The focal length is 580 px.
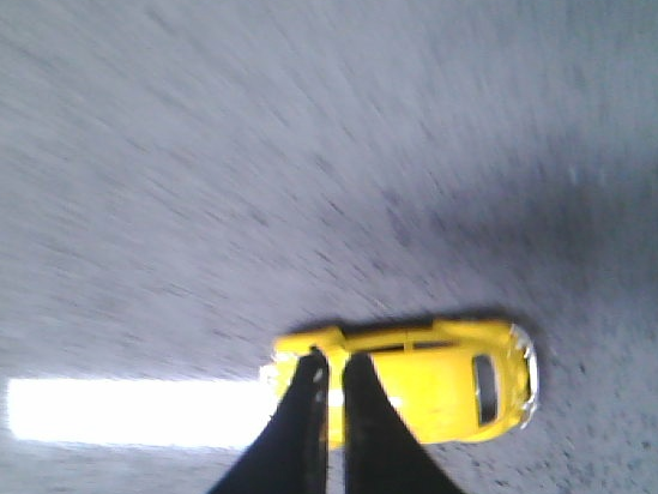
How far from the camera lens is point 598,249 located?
0.817ft

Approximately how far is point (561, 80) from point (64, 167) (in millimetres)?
226

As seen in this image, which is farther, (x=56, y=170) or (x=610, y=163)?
(x=56, y=170)

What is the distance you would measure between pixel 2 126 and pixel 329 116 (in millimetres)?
154

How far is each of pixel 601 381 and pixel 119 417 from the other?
212mm

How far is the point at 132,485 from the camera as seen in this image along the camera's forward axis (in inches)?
10.66

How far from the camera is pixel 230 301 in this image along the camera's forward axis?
0.27m

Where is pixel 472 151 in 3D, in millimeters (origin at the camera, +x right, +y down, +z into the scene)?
(62, -41, 254)

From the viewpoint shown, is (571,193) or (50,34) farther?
(50,34)

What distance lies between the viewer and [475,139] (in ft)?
0.83

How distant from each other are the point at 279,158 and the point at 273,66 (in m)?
0.04

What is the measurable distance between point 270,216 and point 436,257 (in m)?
0.08

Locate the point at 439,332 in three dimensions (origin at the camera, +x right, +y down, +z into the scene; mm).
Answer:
(46, 36, 245)

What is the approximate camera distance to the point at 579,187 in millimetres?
250

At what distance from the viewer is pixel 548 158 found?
0.25 metres

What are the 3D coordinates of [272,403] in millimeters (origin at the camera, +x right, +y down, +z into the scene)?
(-25, 69, 261)

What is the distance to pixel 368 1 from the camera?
258mm

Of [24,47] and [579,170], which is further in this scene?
[24,47]

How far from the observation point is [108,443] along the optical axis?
0.891 ft

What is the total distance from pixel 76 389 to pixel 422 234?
6.82 inches

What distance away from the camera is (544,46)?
0.25m
